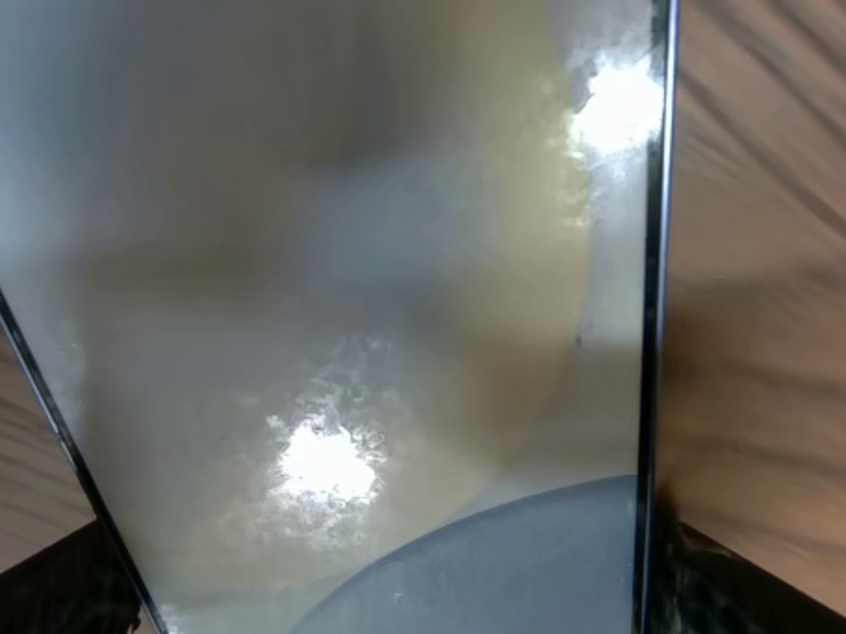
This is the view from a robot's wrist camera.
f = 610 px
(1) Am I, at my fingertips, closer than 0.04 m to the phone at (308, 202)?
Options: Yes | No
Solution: No
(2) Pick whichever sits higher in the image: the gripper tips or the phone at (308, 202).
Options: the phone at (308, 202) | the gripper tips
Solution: the phone at (308, 202)
